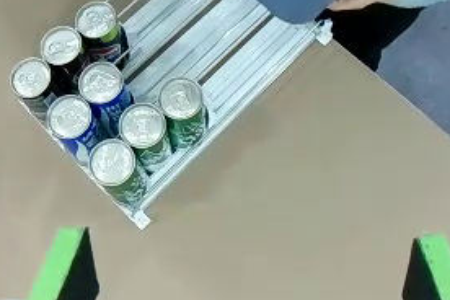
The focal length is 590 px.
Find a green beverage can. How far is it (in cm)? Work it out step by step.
Location: (181, 101)
Edges: (166, 117), (204, 106)
Apparent span = sqrt((204 - 166)**2 + (117 - 106)**2) = 40 px
True span ~ 4.3 cm
Distance from the camera = focal length * true span / apparent span = 590 * 4.3 / 40 = 63.4 cm
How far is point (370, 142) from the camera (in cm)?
77.8
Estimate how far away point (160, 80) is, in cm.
79.9
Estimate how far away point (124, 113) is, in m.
0.637
